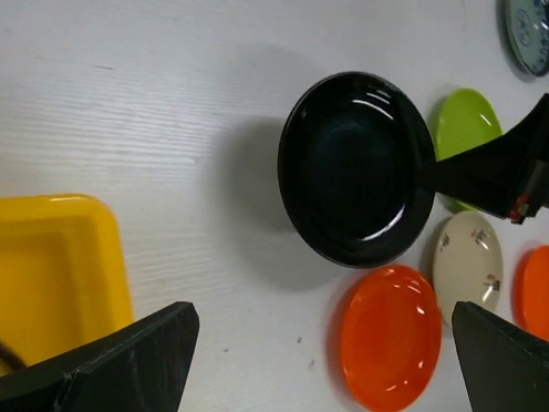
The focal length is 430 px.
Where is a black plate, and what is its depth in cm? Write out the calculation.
Position in the image: (354, 141)
Edge pixels: (353, 266), (358, 73)
Apparent span = √((358 - 353)² + (266 - 73)²) = 193 px
Real span ≈ 14.8 cm
Distance = focal length × real span / apparent span = 430 × 14.8 / 193 = 33.0 cm
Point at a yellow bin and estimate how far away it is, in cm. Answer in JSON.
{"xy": [54, 284], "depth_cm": 26.5}
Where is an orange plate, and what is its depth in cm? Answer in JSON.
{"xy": [392, 328], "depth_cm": 45.6}
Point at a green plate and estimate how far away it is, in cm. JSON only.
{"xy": [467, 123], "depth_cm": 54.4}
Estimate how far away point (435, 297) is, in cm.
49.3
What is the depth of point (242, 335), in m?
0.348
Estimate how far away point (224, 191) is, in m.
0.337
